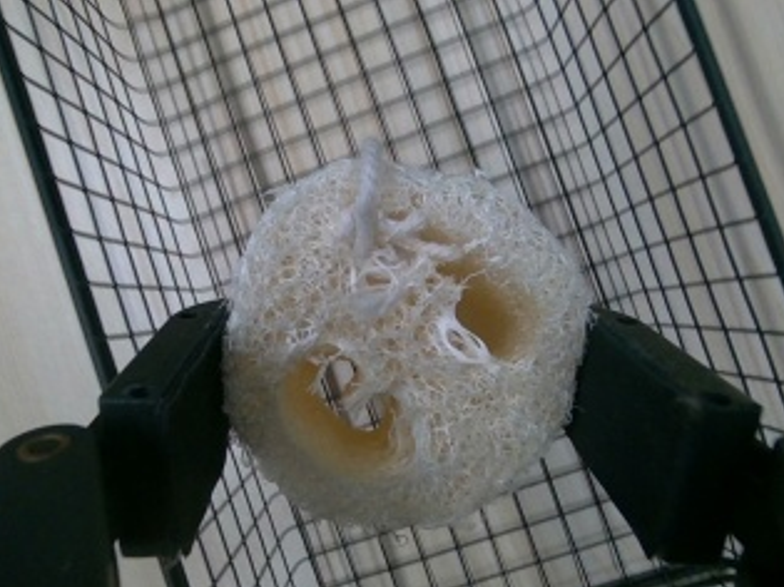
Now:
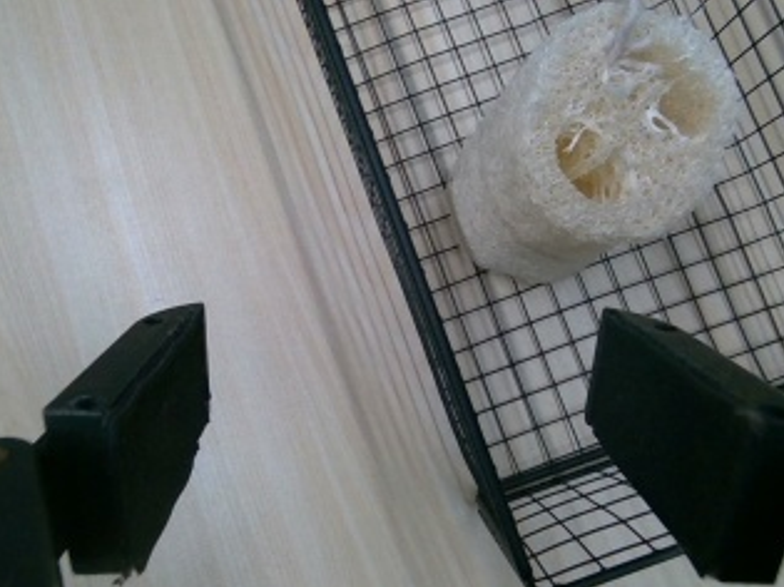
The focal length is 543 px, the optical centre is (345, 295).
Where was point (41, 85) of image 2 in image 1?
out of view
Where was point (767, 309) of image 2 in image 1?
hidden
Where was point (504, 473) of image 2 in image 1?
out of view
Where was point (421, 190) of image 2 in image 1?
hidden
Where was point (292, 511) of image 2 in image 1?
out of view
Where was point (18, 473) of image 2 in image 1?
on the gripper
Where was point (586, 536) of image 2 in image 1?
out of view
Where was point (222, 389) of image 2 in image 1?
hidden
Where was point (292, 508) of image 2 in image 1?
out of view
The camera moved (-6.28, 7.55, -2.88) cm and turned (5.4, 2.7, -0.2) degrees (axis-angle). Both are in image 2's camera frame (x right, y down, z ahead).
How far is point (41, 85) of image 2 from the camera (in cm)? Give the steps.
Same point in image 1: out of view, so can't triangulate
Estimated depth: about 23.7 cm
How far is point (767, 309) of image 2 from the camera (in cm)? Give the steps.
Same point in image 1: hidden, so can't triangulate
Estimated depth: about 21.3 cm
